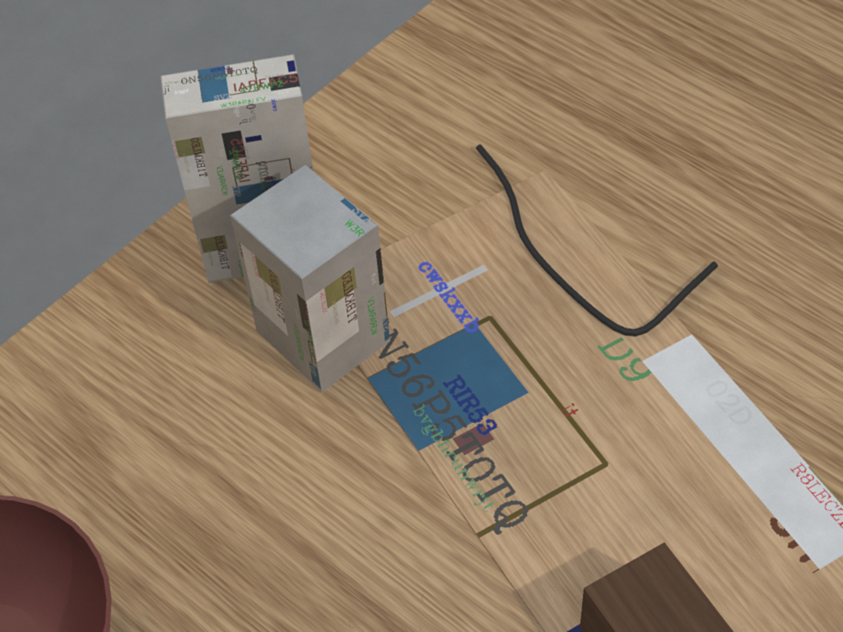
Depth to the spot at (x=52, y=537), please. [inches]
35.9 inches
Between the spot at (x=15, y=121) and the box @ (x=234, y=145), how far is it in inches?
65.4 inches
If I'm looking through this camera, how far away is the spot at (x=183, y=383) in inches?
40.0 inches
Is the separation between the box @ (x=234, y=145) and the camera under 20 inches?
No
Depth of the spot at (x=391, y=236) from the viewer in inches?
42.8 inches
